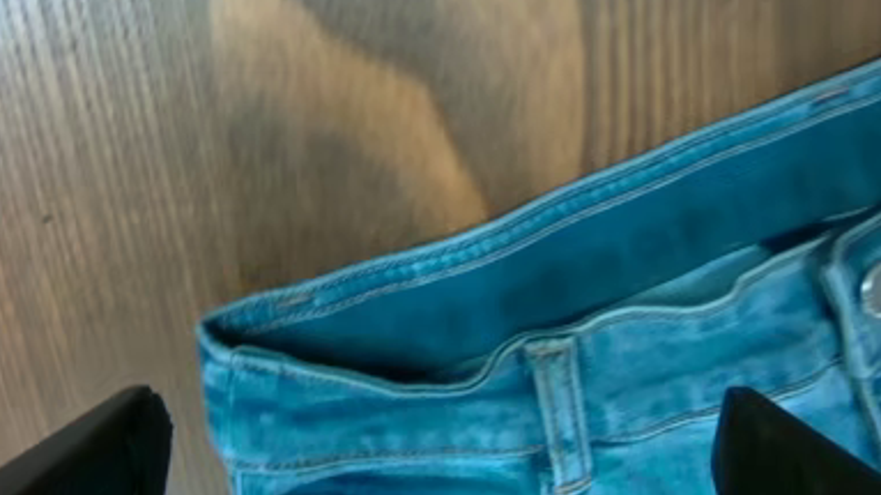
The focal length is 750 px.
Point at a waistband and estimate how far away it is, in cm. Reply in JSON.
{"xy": [364, 362], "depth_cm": 21.6}
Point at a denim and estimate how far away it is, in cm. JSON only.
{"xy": [461, 392], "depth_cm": 21.1}
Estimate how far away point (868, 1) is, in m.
0.20
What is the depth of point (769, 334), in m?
0.21
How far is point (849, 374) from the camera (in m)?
0.22
